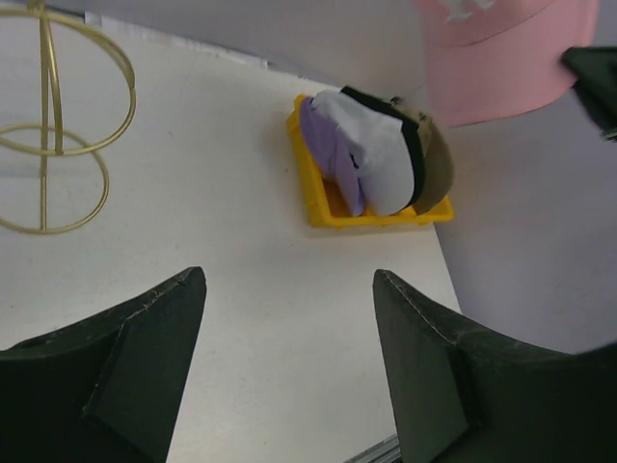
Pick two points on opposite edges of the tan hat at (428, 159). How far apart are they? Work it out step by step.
Physical span ≈ 17.0 cm
Endpoints: (420, 112), (436, 204)
Span in pixels = sqrt((436 - 420)^2 + (204 - 112)^2) = 93 px
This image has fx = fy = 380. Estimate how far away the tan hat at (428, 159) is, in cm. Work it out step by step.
Depth = focal length * physical span / span in pixels = 380 * 17.0 / 93 = 69.5 cm
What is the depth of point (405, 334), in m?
0.104
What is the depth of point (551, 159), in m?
0.730
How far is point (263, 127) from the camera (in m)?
0.685
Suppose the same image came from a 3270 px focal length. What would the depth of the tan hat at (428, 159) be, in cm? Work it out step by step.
Depth = focal length * physical span / span in pixels = 3270 * 17.0 / 93 = 597.7 cm
